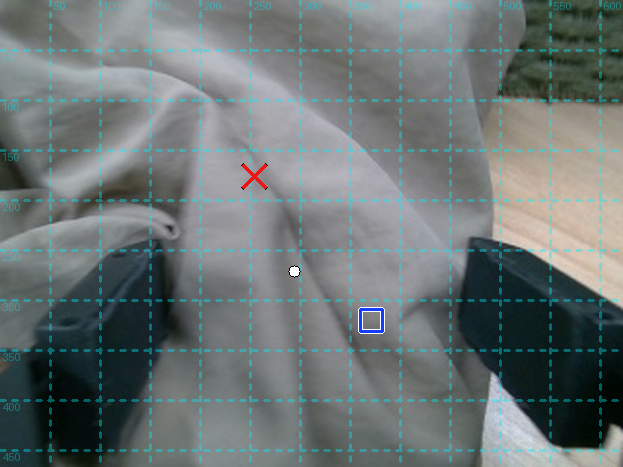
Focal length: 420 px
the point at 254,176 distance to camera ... 10 centimeters
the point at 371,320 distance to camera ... 9 centimeters
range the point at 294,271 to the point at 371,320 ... 2 centimeters
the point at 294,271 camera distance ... 10 centimeters
